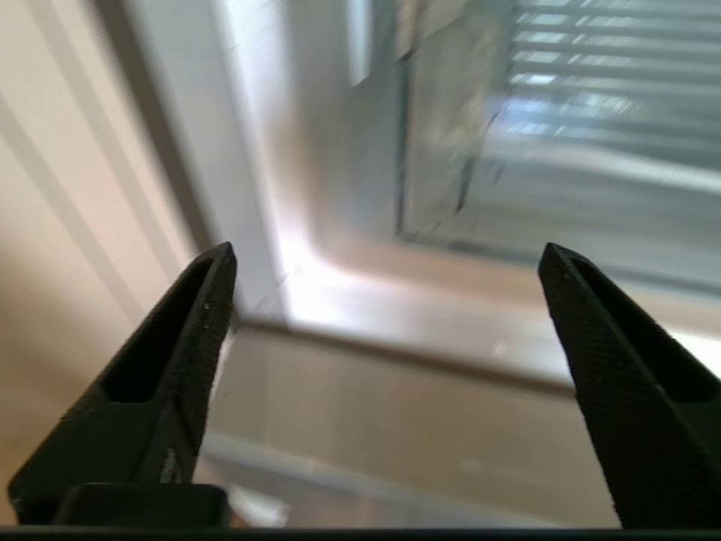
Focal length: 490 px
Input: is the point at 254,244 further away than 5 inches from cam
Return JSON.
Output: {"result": true}
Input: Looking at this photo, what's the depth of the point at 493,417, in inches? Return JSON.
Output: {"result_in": 8.5}
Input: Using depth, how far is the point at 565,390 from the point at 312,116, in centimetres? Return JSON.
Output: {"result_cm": 16.5}
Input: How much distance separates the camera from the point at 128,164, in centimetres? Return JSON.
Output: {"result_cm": 20.2}
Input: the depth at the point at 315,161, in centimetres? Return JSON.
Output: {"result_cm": 17.0}
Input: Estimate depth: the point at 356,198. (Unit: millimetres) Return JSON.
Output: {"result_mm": 180}
